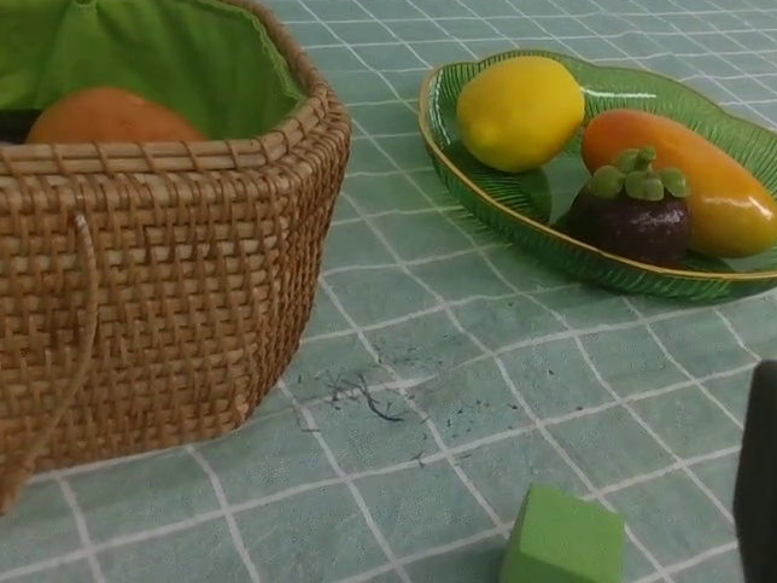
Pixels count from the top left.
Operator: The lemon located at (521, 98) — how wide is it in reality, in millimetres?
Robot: In reality, the lemon located at (521, 98) is 73 millimetres wide.
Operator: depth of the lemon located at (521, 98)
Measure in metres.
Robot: The range from the camera to the lemon located at (521, 98) is 0.592 metres.
